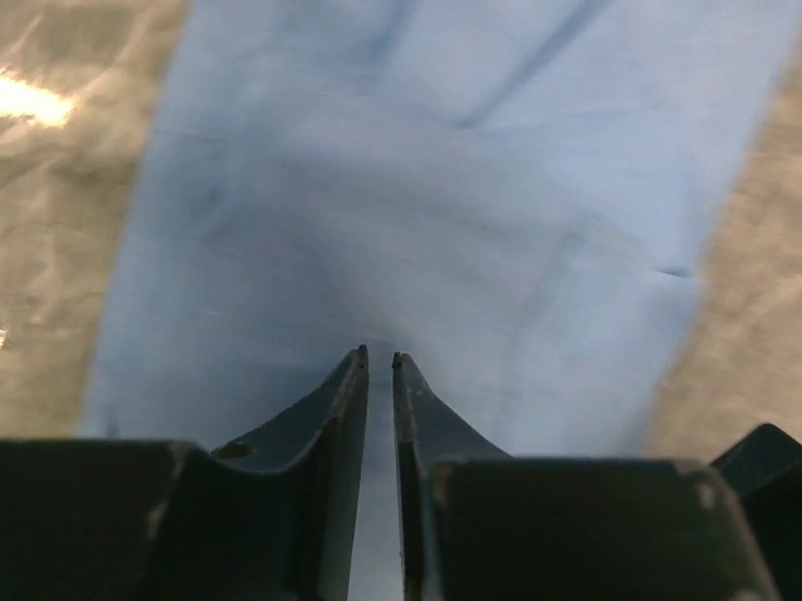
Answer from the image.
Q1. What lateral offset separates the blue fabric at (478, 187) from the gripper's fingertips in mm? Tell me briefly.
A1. Roughly 35 mm to the right.

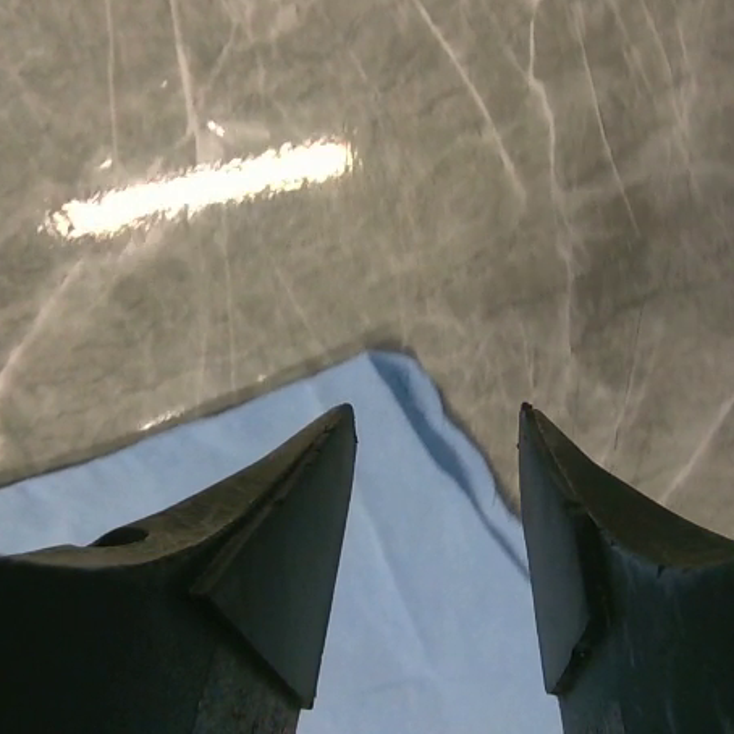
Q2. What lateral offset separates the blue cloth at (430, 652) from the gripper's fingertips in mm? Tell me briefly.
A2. Roughly 4 mm to the left.

